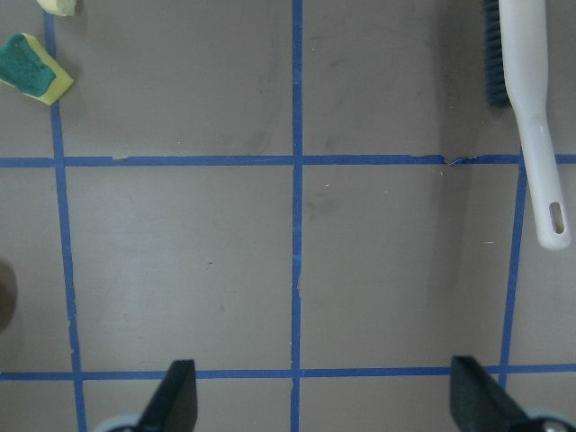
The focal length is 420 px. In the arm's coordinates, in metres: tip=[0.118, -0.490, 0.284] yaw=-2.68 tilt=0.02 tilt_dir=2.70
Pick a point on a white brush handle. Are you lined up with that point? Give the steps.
White brush handle: at (523, 17)
Going straight down, the gripper lands at: (298, 240)
Offset right in the picture: about 0.198 m
Offset up in the picture: about 0.207 m
Picture right, in the arm's axes = (cos(yaw), sin(yaw)) = (cos(-2.68), sin(-2.68)) = (-0.895, -0.445)
Picture up, in the arm's axes = (-sin(yaw), cos(yaw)) = (0.445, -0.895)
Move = offset right * picture right + offset up * picture up = 0.198 * (-0.895, -0.445) + 0.207 * (0.445, -0.895) = (-0.085, -0.273) m
Goal = tip + move = (0.118, -0.490) + (-0.085, -0.273) = (0.033, -0.763) m
Length of the move = sqrt((-0.085)^2 + (-0.273)^2) = 0.286 m
Lined up (within 0.02 m)? 0.286 >= 0.02, so no
